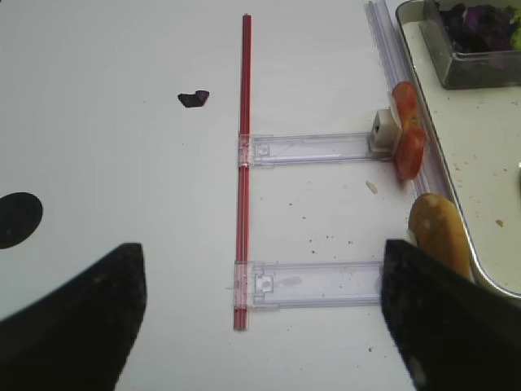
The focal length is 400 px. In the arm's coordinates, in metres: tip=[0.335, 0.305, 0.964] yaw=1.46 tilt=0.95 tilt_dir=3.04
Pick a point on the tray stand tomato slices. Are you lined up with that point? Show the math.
Tray stand tomato slices: pixel (405, 138)
Spot straight below the gripper: (269, 370)
Offset right in the picture ≈ 0.124 m
Offset up in the picture ≈ 0.174 m
Picture right, in the arm's axes = (cos(yaw), sin(yaw)) = (cos(1.46), sin(1.46)) = (0.111, 0.994)
Picture up, in the arm's axes = (-sin(yaw), cos(yaw)) = (-0.994, 0.111)
Move = offset right · picture right + offset up · picture up = 0.124 · (0.111, 0.994) + 0.174 · (-0.994, 0.111) = (-0.159, 0.143) m
Target = tip + move = (0.335, 0.305) + (-0.159, 0.143) = (0.176, 0.448) m
Distance to move = √((-0.159)² + 0.143²) = 0.214 m
Lined up (within 0.02 m)? 0.214 ≥ 0.02, so no
